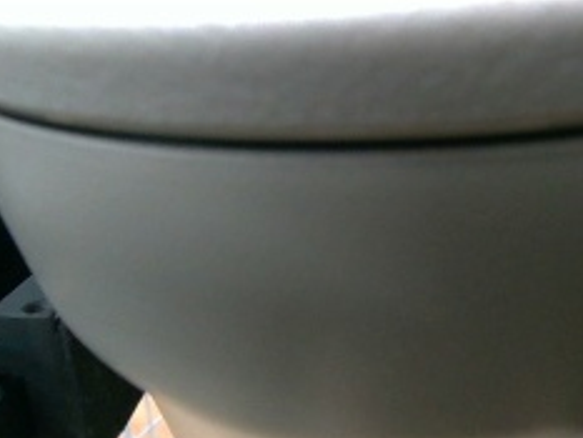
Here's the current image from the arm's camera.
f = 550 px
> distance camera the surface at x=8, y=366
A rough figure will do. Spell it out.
Eighty millimetres
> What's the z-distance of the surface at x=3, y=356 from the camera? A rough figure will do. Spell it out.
Seventy-nine millimetres
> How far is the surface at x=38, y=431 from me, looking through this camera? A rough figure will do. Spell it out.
Eighty-three millimetres
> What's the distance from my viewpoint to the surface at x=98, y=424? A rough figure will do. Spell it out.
Eighty-five millimetres
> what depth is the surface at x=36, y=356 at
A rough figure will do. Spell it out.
Seventy-eight millimetres
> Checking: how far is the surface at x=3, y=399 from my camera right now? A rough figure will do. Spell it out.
Seventy-seven millimetres
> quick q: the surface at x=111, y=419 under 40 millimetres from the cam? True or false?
False
